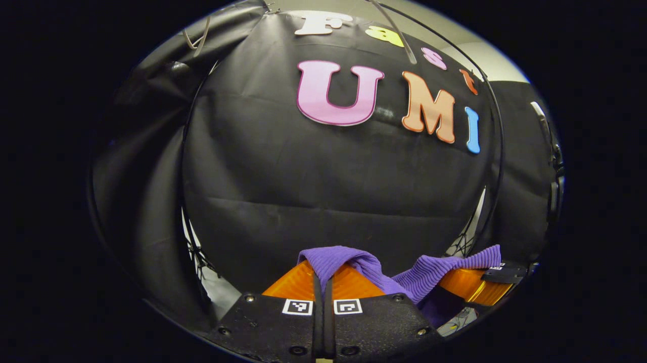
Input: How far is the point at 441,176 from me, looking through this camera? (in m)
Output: 0.520 meters from the camera.
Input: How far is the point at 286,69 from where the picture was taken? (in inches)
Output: Estimated at 15.4 inches.
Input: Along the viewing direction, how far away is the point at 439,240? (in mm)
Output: The camera is 545 millimeters from the point at 439,240.
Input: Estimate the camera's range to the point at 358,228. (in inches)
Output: The camera is 19.8 inches from the point at 358,228.
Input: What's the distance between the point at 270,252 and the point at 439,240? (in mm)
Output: Best guess: 692 millimeters.
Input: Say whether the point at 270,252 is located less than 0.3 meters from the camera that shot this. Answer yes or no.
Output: No.
